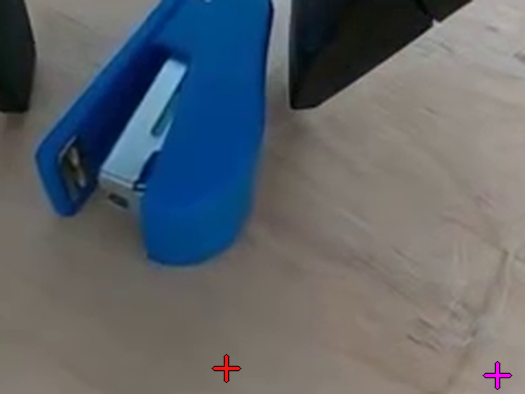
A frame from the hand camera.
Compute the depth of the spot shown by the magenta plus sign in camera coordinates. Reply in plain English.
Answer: The distance between the lens and the spot shown by the magenta plus sign is 0.096m.
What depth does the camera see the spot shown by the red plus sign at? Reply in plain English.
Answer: The spot shown by the red plus sign lies at roughly 0.091m from the camera.
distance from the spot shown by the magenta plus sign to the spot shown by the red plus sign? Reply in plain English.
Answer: The direct distance between the spot shown by the magenta plus sign and the spot shown by the red plus sign works out to 0.037m.
